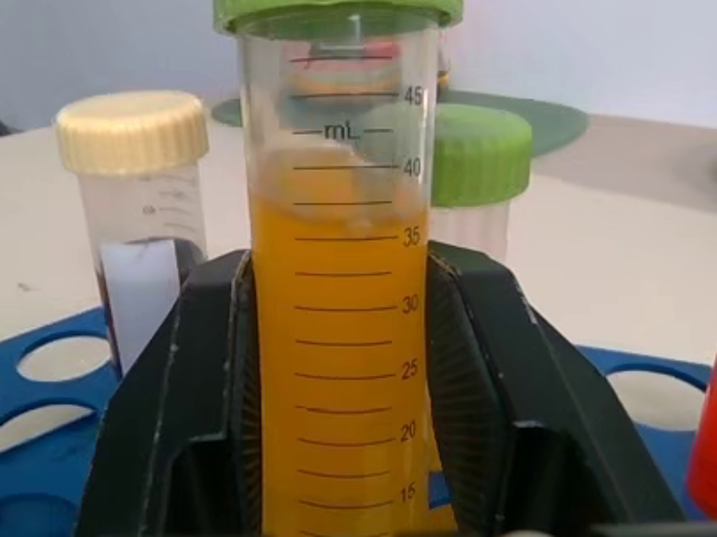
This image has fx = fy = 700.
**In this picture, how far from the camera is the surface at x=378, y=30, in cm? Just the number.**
8.3

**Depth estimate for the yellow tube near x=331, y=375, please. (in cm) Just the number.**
9.4

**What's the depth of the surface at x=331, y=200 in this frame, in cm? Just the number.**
8.8

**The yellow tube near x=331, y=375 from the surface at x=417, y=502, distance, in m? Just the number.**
0.027

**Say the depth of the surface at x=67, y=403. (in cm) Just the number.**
16.6

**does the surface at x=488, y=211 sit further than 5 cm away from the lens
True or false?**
True

